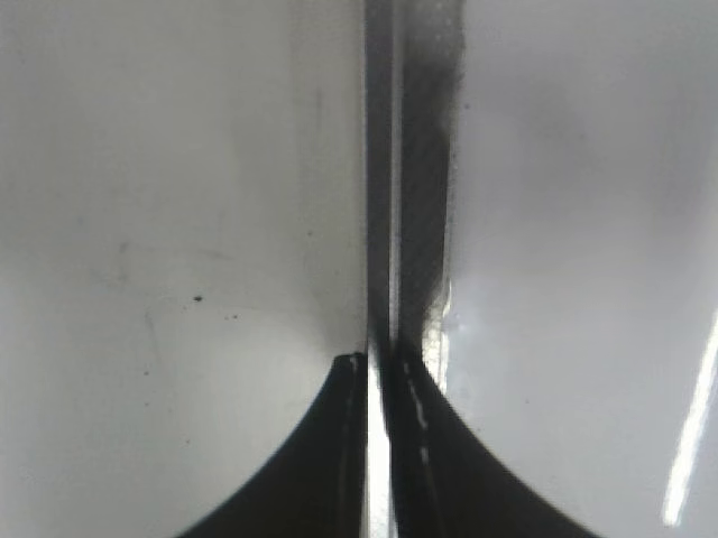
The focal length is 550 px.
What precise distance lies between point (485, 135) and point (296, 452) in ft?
0.21

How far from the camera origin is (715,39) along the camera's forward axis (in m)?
0.10

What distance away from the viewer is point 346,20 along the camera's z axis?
0.315 ft

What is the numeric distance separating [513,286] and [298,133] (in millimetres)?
54

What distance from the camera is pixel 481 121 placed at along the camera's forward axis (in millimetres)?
103

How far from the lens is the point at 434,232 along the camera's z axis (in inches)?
4.40

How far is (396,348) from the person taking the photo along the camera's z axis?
0.402 feet

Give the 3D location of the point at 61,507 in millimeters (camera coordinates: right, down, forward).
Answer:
(-74, 64, 138)

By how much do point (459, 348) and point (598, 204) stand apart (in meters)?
0.04

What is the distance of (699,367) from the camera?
12.6cm

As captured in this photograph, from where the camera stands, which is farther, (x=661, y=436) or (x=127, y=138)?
(x=661, y=436)

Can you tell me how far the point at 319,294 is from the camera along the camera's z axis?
11.7 centimetres

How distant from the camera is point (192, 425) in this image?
0.13 m

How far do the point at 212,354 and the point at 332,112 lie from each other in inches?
2.30

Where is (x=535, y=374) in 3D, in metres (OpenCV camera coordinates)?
(0.040, 0.028, 0.125)

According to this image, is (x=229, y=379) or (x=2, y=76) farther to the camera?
(x=229, y=379)

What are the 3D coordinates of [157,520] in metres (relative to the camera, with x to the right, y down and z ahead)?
(-0.051, 0.068, 0.140)

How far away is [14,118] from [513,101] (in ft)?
0.30

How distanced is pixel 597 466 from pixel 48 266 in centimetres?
13.3

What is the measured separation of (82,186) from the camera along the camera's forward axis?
10.6cm
